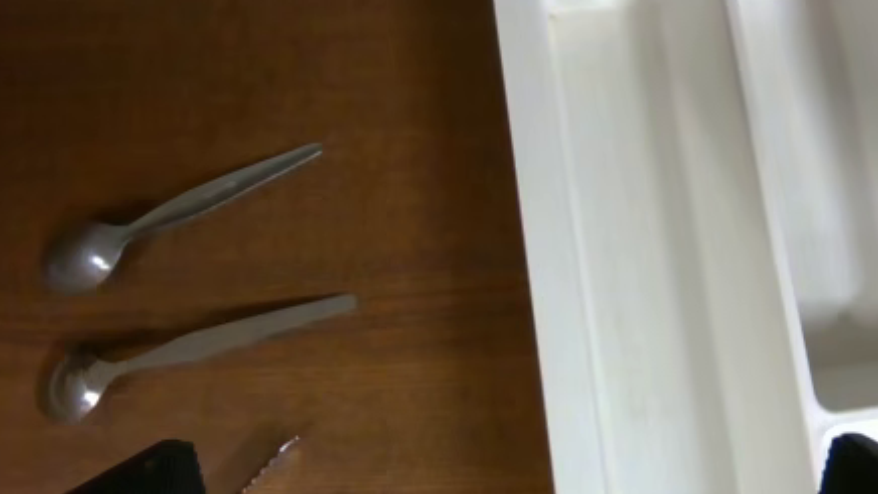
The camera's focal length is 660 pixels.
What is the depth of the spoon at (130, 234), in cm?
28.0
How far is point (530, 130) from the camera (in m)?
0.247
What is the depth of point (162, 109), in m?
0.295
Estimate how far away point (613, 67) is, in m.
0.300
